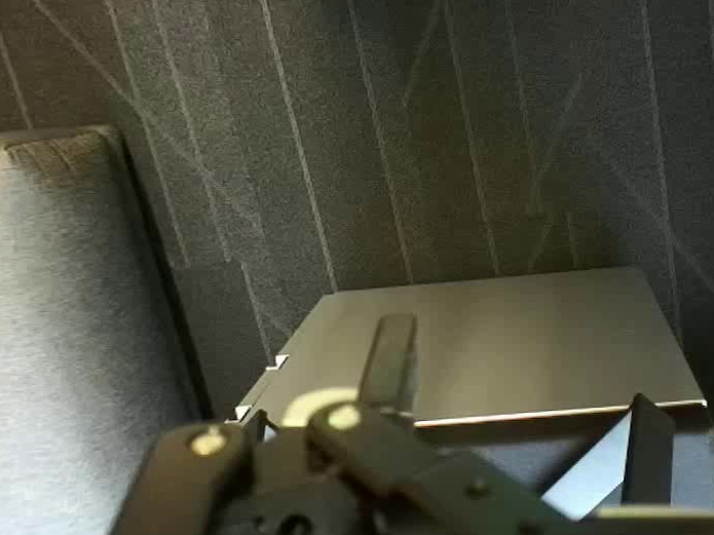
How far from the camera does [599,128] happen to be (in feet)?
4.152

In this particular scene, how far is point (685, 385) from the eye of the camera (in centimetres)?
82.0

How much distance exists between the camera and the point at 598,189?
1.296m

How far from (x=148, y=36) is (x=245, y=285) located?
480 mm

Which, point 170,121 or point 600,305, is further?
point 170,121

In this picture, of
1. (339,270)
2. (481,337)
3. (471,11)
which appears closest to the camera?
(481,337)

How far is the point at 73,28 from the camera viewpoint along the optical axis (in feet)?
4.688

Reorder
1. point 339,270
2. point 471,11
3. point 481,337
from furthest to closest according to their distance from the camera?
point 339,270 > point 471,11 > point 481,337

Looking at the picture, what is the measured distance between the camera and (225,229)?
1482 mm

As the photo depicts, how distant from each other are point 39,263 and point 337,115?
1.747 feet

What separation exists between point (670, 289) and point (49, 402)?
103.6cm

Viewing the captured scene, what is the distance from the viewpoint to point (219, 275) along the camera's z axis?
1513 mm

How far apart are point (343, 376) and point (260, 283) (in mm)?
504

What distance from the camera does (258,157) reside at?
1.426 metres

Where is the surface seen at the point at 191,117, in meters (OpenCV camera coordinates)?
(-0.294, -0.273, 1.432)

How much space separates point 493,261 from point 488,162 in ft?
0.606

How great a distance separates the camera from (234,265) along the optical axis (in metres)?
1.500

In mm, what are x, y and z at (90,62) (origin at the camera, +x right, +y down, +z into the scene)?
(-468, -369, 1441)

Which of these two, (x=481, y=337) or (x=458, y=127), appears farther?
(x=458, y=127)

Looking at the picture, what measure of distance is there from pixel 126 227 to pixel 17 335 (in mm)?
302

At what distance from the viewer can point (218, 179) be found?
1456 mm

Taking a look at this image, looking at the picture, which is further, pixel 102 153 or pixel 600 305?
pixel 102 153

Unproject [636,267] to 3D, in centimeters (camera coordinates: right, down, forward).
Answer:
(50.3, 0.0, 130.5)
